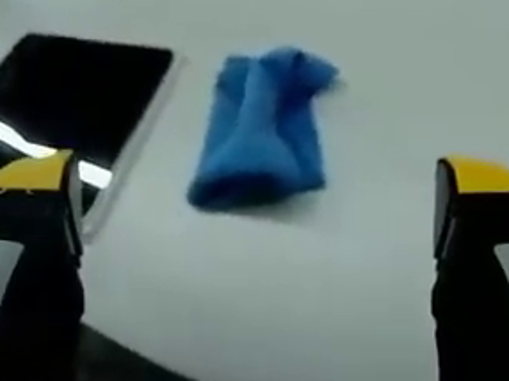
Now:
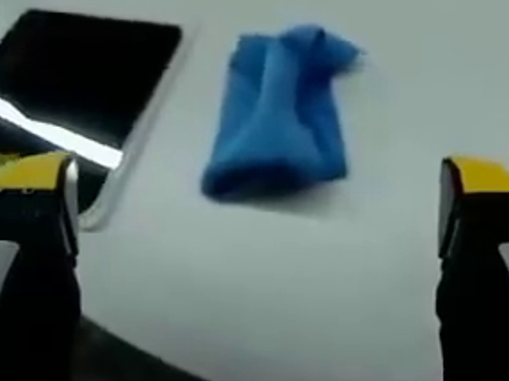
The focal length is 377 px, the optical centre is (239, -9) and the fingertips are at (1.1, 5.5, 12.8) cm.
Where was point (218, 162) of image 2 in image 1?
[203, 174]
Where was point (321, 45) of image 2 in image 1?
[300, 66]
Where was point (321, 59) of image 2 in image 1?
[300, 79]
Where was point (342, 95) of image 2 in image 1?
[321, 111]
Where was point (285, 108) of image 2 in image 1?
[265, 123]
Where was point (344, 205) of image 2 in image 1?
[324, 214]
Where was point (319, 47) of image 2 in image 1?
[298, 68]
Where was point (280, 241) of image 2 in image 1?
[264, 247]
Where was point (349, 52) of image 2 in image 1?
[327, 72]
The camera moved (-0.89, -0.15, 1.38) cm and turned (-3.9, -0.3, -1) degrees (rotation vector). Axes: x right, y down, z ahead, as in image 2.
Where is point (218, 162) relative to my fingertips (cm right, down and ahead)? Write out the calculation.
In image 1: (203, 174)
Lens distortion: too large to triangulate
Depth by eye ≈ 16.4 cm
Right of the camera ≈ -1.0 cm
Down from the camera ≈ 8.1 cm
Offset = (right, down, depth) − fingertips = (-1.0, 8.1, 16.4) − (1.1, 5.5, 12.8) = (-2.1, 2.6, 3.6) cm
Would the fingertips close on that exact spot? no
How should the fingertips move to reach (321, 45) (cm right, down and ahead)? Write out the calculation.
In image 1: (300, 66)
Lens distortion: small
With the camera's turn undone = (300, 66) rotated by (3.9, 0.3, 1) degrees = (300, 41)
Parallax in x = 300 − 321 = -21 px
Pixels from centre = 300 − 239 = 61 px
Depth = (focal length × move right − pixels from centre × move ahead) ÷ parallax = (377 × (-0.89) − 61 × 1.38) ÷ (-21) = (-335.53 − 84.18) ÷ (-21) = -419.71 ÷ (-21) = 20.0 cm
Right of the camera = (x − centre x) × depth ÷ focal length = (321 − 239) × 20.0 ÷ 377 = 4.4 cm
Down from the camera = (y − centre y) × depth ÷ focal length = (45 − (-9)) × 20.0 ÷ 377 = 2.9 cm
Offset = (right, down, depth) − fingertips = (4.4, 2.9, 20.0) − (1.1, 5.5, 12.8) = (3.3, -2.6, 7.2) cm
Would the fingertips close on that exact spot? no
